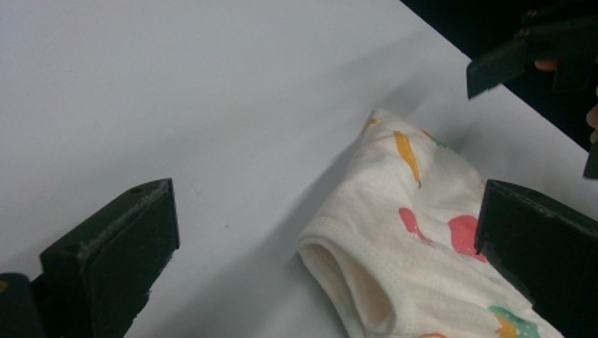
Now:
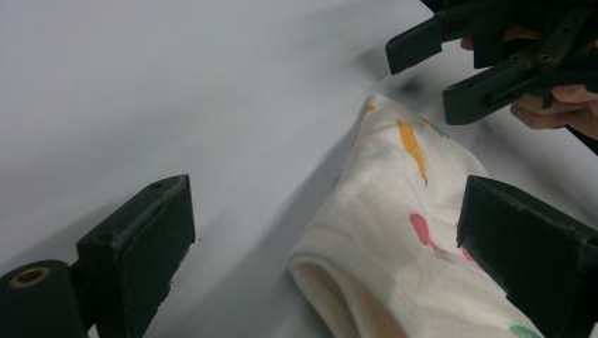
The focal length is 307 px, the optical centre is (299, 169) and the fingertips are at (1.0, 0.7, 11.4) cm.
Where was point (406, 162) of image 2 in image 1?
[400, 166]
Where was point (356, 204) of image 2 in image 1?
[353, 198]
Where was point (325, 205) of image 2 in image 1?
[329, 198]
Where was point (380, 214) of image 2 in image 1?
[372, 206]
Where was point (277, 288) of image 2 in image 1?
[288, 266]
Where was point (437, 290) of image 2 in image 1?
[420, 269]
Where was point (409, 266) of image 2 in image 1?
[395, 248]
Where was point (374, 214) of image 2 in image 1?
[367, 206]
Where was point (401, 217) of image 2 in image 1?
[391, 210]
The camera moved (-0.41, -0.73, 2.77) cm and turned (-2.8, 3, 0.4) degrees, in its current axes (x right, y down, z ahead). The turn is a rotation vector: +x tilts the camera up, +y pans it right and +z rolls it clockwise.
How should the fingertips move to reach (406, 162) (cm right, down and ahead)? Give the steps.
In image 1: (400, 166)
Lens distortion: small
With the camera's turn undone = (400, 166) rotated by (2.8, -3, -0.4) degrees = (383, 150)
Parallax in x = 383 - 406 = -23 px
Pixels from centre = 383 - 299 = 84 px
Depth = (focal length * move right - pixels from centre * move ahead) / parallax = (307 * (-0.41) - 84 * 2.77) / (-23) = (-125.87 - 232.68) / (-23) = -358.55 / (-23) = 15.6 cm
Right of the camera = (x - centre x) * depth / focal length = (406 - 299) * 15.6 / 307 = 5.4 cm
Down from the camera = (y - centre y) * depth / focal length = (162 - 169) * 15.6 / 307 = -0.4 cm
From the fingertips = (right, down, depth) - fingertips = (5.4, -0.4, 15.6) - (1.0, 0.7, 11.4) = (4.4, -1.1, 4.2) cm
If I closed now, would that point be between the fingertips? no
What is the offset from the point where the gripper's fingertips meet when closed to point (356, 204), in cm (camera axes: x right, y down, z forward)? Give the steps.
In image 1: (353, 198)
Lens distortion: small
With the camera's turn undone = (353, 198) rotated by (2.8, -3, -0.4) degrees = (337, 182)
Parallax in y = 182 - 204 = -22 px
Pixels from centre = 182 - 169 = 13 px
Depth = (focal length * move down - pixels from centre * move ahead) / parallax = (307 * (-0.73) - 13 * 2.77) / (-22) = (-224.11 - 36.01) / (-22) = -260.12 / (-22) = 11.8 cm
Right of the camera = (x - centre x) * depth / focal length = (356 - 299) * 11.8 / 307 = 2.2 cm
Down from the camera = (y - centre y) * depth / focal length = (204 - 169) * 11.8 / 307 = 1.3 cm
From the fingertips = (right, down, depth) - fingertips = (2.2, 1.3, 11.8) - (1.0, 0.7, 11.4) = (1.2, 0.6, 0.4) cm
If I closed now, would that point be between the fingertips? yes
